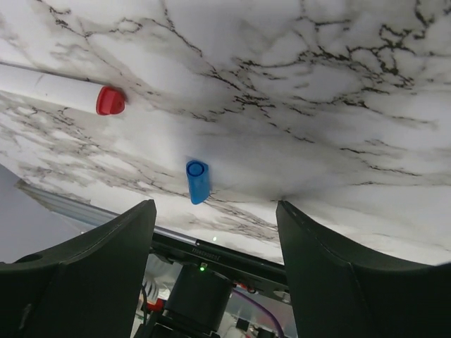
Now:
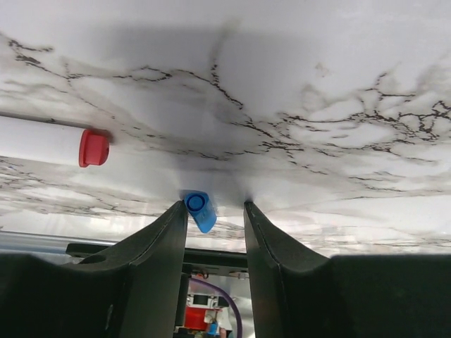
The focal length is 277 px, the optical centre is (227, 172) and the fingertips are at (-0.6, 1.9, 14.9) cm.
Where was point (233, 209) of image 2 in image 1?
[245, 191]
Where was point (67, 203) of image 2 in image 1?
[121, 174]
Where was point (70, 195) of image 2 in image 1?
[120, 165]
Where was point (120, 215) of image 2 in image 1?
[160, 193]
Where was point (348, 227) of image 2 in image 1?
[380, 236]
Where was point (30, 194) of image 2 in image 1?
[96, 162]
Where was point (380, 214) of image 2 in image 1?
[408, 215]
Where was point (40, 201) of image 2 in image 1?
[104, 170]
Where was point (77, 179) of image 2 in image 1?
[119, 146]
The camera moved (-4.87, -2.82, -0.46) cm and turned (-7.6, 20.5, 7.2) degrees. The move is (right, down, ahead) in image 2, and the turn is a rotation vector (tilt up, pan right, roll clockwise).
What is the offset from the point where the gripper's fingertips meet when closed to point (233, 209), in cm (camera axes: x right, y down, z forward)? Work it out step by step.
In image 1: (245, 191)
Lens distortion: small
Without the rotation = (245, 191) rotated by (7.6, -20.5, -7.2) degrees = (144, 158)
Shift in x = 144 - 233 = -89 px
Pixels from centre = 144 - 227 = -83 px
Depth = (focal length · move right - pixels from centre · move ahead) / shift = (277 · (-4.87) - (-83) · (-0.46)) / (-89) = (-1348.99 - 38.18) / (-89) = -1387.17 / (-89) = 15.6 cm
Right of the camera = (x - centre x) · depth / focal length = (233 - 227) · 15.6 / 277 = 0.3 cm
Down from the camera = (y - centre y) · depth / focal length = (209 - 172) · 15.6 / 277 = 2.1 cm
From the fingertips = (right, down, depth) - fingertips = (0.3, 2.1, 15.6) - (-0.6, 1.9, 14.9) = (0.9, 0.2, 0.7) cm
Between the fingers? yes
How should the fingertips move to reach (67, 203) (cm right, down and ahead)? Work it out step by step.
In image 1: (121, 174)
Lens distortion: small
Without the rotation = (121, 174) rotated by (7.6, -20.5, -7.2) degrees = (-20, 157)
Shift in x = -20 - 67 = -87 px
Pixels from centre = -20 - 227 = -247 px
Depth = (focal length · move right - pixels from centre · move ahead) / shift = (277 · (-4.87) - (-247) · (-0.46)) / (-87) = (-1348.99 - 113.62) / (-87) = -1462.61 / (-87) = 16.8 cm
Right of the camera = (x - centre x) · depth / focal length = (67 - 227) · 16.8 / 277 = -9.7 cm
Down from the camera = (y - centre y) · depth / focal length = (203 - 172) · 16.8 / 277 = 1.9 cm
From the fingertips = (right, down, depth) - fingertips = (-9.7, 1.9, 16.8) - (-0.6, 1.9, 14.9) = (-9.1, 0.0, 1.9) cm
Between the fingers? no
